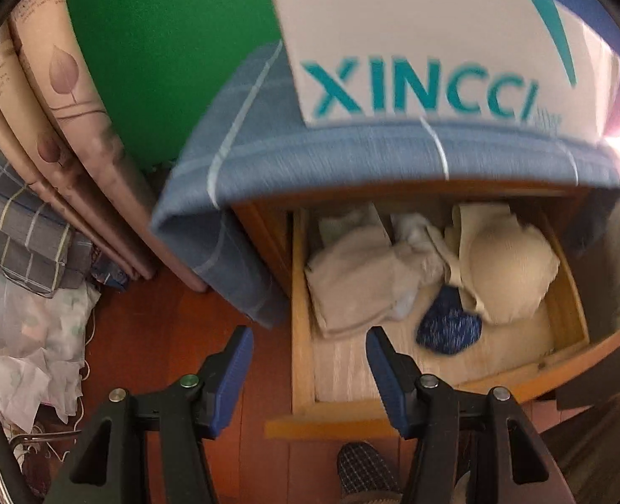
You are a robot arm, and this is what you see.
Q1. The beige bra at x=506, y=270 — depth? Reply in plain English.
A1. The z-distance from the camera to the beige bra at x=506, y=270 is 22.5 cm.

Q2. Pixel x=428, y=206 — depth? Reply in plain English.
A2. The z-distance from the camera to pixel x=428, y=206 is 36.2 cm.

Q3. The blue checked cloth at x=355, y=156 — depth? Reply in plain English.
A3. The z-distance from the camera to the blue checked cloth at x=355, y=156 is 12.4 cm.

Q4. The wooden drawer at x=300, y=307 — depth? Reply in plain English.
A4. The z-distance from the camera to the wooden drawer at x=300, y=307 is 25.5 cm.

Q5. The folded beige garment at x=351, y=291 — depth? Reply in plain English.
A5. The z-distance from the camera to the folded beige garment at x=351, y=291 is 25.7 cm.

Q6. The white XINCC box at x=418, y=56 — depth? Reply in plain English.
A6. The z-distance from the camera to the white XINCC box at x=418, y=56 is 9.9 cm.

